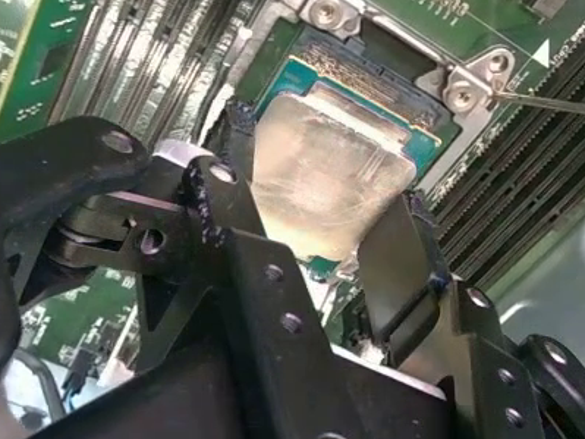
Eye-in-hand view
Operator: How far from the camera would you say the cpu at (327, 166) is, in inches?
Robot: 5.7
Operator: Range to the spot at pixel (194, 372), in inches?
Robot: 2.8
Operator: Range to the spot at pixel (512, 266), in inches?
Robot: 8.2
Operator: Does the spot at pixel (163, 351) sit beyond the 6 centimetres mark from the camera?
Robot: Yes
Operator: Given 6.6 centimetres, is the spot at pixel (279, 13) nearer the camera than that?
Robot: No
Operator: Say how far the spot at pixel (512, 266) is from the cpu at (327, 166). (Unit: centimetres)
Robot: 9.9
